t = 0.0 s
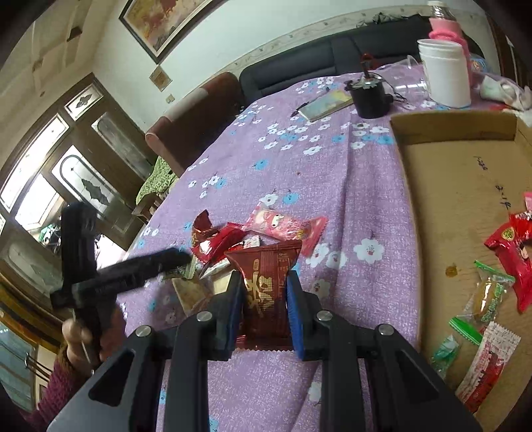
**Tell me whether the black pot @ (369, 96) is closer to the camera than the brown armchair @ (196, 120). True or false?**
True

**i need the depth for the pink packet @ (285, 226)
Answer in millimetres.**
194

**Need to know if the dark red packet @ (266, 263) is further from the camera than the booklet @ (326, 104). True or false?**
False

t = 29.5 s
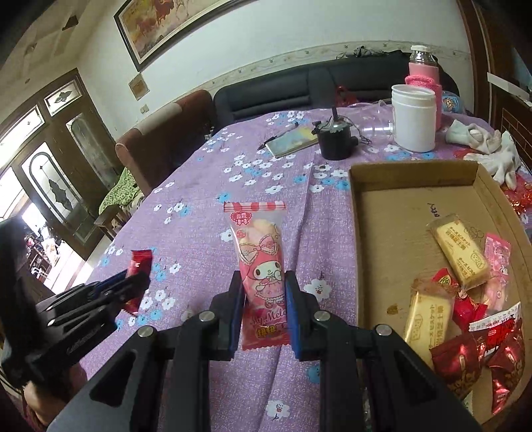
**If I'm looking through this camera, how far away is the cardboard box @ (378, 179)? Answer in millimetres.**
220

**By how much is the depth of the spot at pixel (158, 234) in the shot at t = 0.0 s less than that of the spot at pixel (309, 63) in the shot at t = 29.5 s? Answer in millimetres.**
789

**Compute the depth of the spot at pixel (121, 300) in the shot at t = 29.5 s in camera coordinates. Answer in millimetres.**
128

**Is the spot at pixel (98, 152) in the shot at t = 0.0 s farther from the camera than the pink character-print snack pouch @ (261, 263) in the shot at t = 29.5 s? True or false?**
True

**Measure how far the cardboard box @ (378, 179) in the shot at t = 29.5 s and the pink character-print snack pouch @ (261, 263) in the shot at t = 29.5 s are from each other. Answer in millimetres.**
195

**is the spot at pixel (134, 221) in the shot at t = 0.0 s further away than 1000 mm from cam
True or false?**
True

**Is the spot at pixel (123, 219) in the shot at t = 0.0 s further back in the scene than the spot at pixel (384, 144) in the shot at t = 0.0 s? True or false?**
True

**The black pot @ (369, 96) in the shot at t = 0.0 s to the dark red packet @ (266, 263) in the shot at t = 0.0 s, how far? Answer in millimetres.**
286

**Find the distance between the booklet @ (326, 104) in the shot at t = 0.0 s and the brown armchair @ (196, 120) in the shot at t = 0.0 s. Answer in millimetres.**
1274

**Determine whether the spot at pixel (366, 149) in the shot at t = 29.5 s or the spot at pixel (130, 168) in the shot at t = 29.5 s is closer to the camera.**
spot at pixel (366, 149) in the shot at t = 29.5 s

